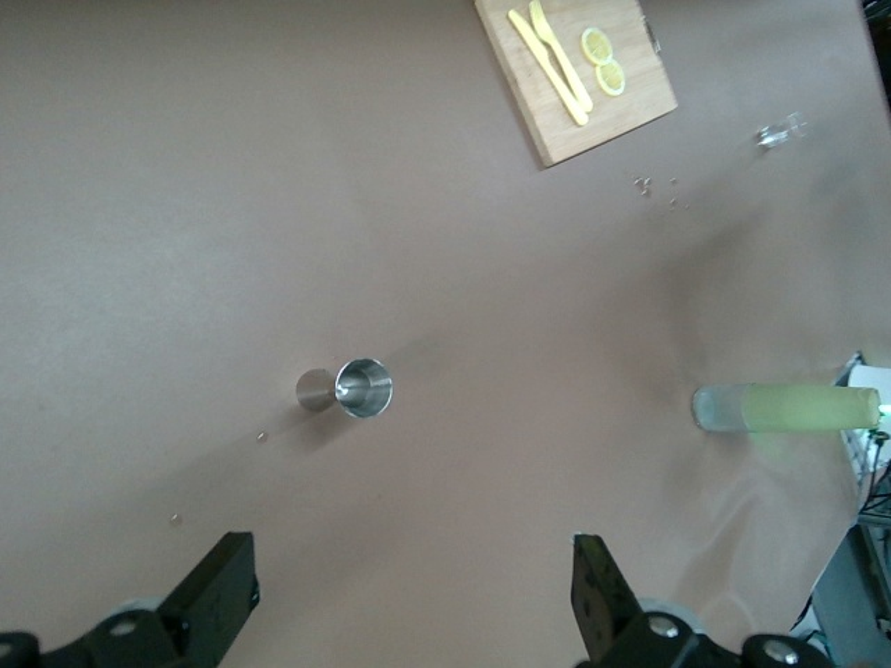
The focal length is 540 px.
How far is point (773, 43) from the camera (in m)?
1.117
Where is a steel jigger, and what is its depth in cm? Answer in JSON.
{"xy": [355, 388], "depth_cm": 43.0}
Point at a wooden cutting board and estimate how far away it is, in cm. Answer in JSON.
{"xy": [632, 91], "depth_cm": 81.1}
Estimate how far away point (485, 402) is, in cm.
62.5
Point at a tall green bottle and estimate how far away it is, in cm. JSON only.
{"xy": [787, 408], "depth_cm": 71.8}
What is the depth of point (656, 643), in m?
0.098
